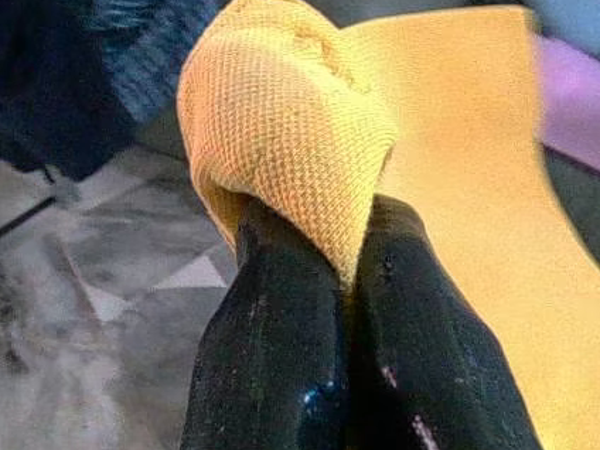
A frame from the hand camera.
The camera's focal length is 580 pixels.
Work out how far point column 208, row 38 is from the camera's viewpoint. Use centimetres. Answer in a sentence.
Seen from the camera, point column 208, row 38 lies at a depth of 9.5 centimetres.

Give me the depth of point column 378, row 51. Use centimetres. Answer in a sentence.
Looking through the camera, point column 378, row 51 is about 12.1 centimetres away.

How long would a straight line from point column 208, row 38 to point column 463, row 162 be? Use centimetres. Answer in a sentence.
A string stretched from point column 208, row 38 to point column 463, row 162 would measure 6.7 centimetres.

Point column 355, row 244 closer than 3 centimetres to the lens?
No

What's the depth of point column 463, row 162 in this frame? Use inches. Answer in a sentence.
In camera coordinates, point column 463, row 162 has a depth of 5.2 inches.

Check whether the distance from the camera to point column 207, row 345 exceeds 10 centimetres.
No

